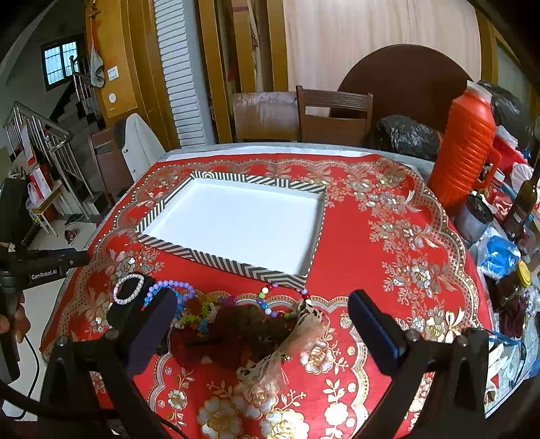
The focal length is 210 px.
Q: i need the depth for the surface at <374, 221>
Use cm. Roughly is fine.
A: approximately 38 cm
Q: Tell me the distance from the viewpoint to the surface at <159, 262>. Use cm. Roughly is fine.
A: approximately 35 cm
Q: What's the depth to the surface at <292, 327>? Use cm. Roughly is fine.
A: approximately 25 cm
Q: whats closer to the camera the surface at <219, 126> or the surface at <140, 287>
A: the surface at <140, 287>
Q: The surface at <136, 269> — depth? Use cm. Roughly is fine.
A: approximately 34 cm
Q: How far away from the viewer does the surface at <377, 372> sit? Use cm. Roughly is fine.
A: approximately 19 cm
